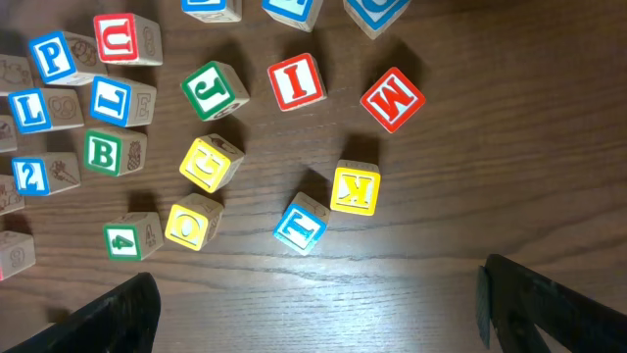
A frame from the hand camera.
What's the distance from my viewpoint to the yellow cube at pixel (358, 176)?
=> Roughly 21.1 centimetres
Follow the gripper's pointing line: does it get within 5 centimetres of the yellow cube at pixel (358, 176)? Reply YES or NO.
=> YES
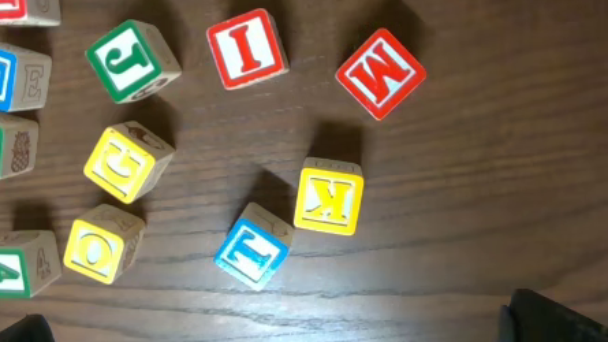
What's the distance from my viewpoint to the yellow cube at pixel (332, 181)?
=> Roughly 21.1 centimetres
